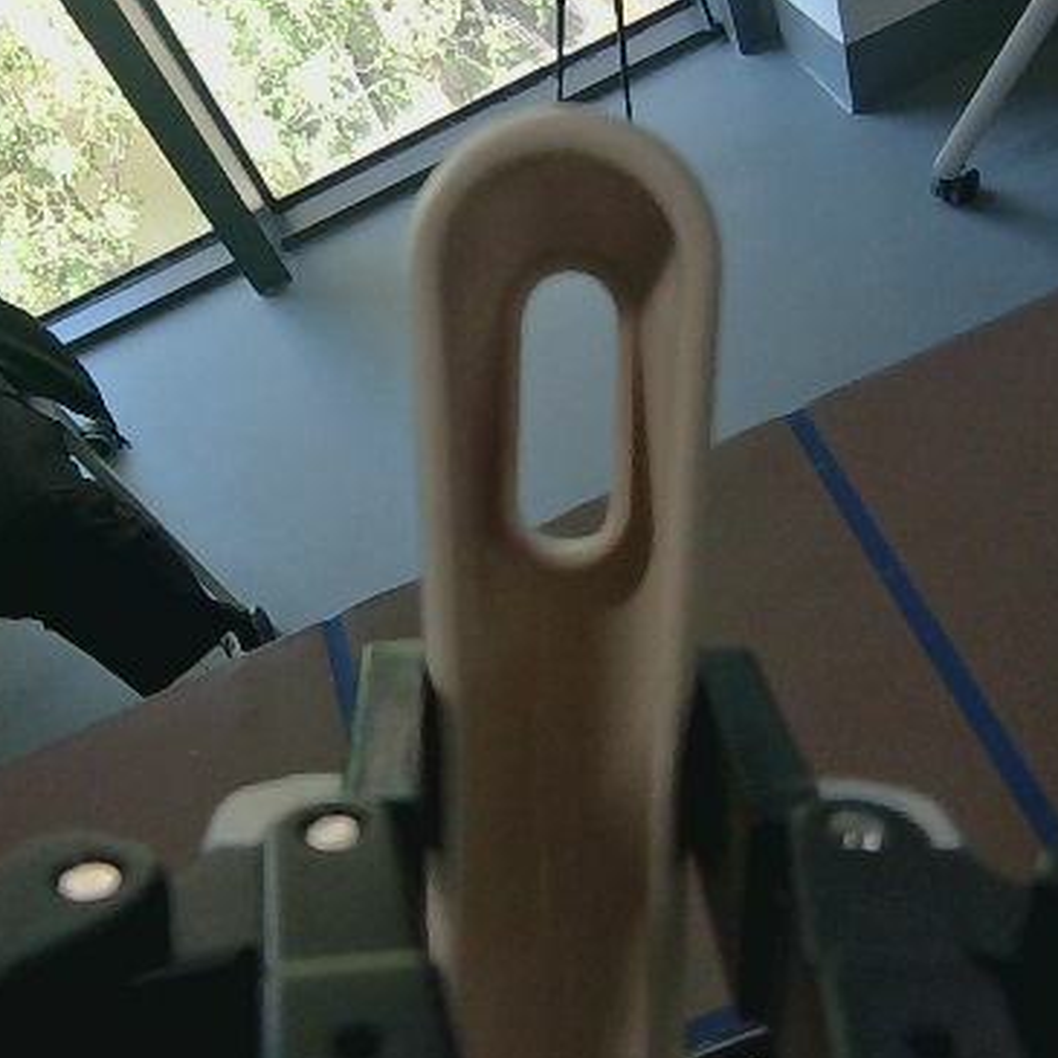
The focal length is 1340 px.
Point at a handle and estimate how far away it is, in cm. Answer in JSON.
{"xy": [555, 636], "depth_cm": 14.9}
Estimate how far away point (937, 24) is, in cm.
192.7
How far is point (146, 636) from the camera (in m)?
1.189
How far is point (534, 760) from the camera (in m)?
0.149
